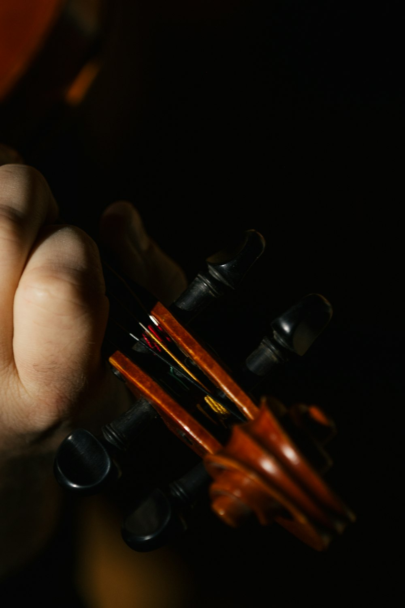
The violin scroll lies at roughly 10.2 inches from the camera.
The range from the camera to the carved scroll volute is 7.8 inches.
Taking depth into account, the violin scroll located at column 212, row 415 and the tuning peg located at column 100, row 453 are 1.8 inches apart.
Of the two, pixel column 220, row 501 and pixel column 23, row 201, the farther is pixel column 23, row 201.
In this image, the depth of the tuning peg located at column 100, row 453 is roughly 9.3 inches.
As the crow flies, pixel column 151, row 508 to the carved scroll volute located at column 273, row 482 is 2.3 inches.
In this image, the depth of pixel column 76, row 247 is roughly 9.9 inches.
